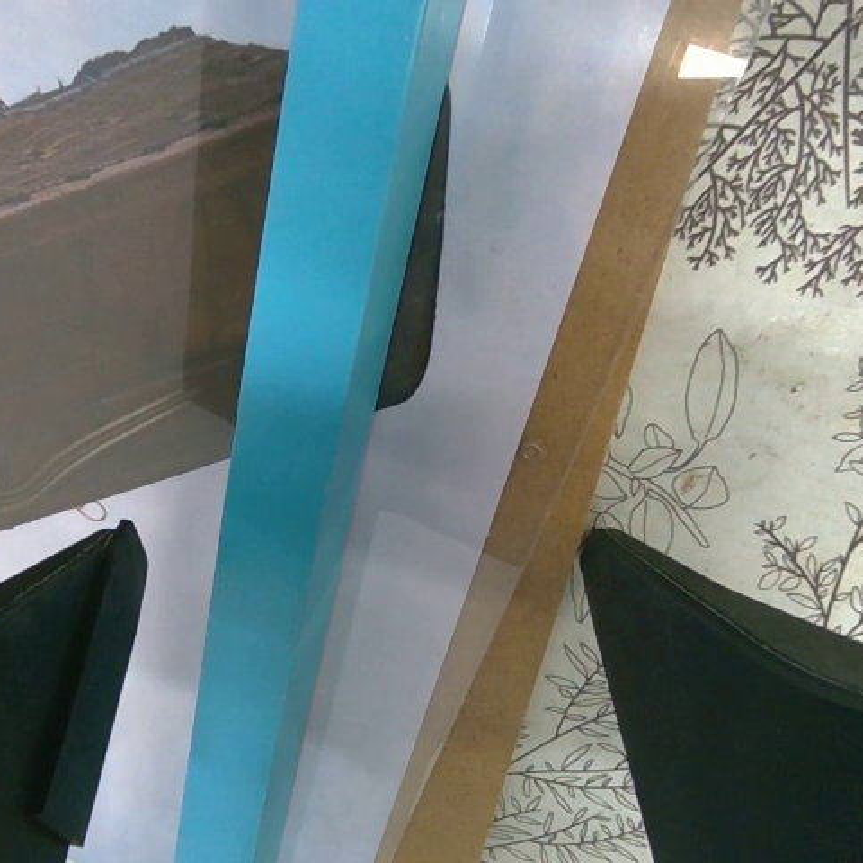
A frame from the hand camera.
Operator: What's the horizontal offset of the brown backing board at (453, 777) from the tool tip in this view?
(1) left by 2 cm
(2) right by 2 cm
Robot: 2
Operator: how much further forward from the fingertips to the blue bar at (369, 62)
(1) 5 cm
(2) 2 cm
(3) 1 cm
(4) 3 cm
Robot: 4
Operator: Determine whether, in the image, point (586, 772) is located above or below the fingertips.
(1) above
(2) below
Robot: 2
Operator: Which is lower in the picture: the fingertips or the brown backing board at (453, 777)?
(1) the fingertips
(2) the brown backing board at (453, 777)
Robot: 2
